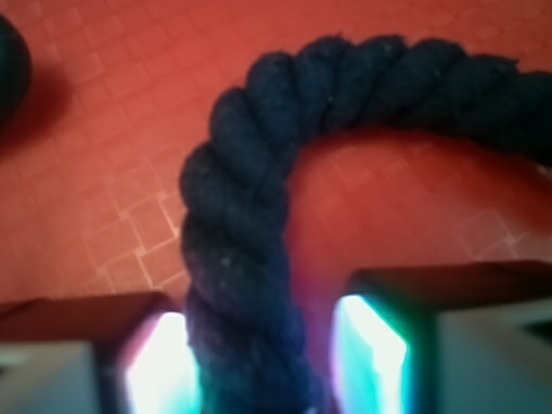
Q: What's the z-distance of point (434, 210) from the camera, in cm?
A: Close to 7.4 cm.
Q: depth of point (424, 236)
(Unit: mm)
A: Depth: 72 mm.
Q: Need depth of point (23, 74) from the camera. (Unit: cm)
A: Its depth is about 6.5 cm.
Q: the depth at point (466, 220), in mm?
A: 73 mm, roughly.
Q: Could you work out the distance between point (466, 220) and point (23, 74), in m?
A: Close to 0.094 m.
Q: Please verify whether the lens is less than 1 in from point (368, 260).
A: no
